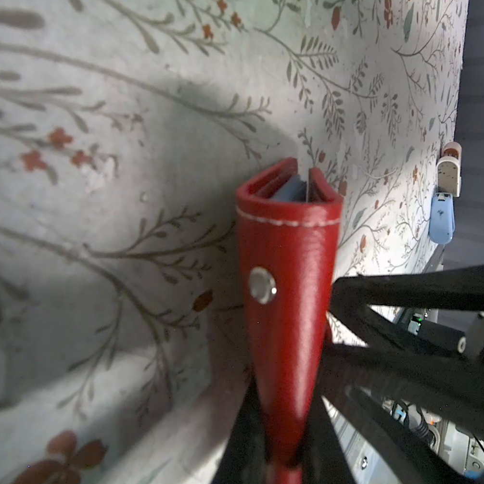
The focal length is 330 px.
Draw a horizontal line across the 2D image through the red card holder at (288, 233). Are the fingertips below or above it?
Below

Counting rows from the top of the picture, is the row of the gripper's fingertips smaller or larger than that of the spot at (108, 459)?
Smaller

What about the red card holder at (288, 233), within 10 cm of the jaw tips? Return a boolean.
True

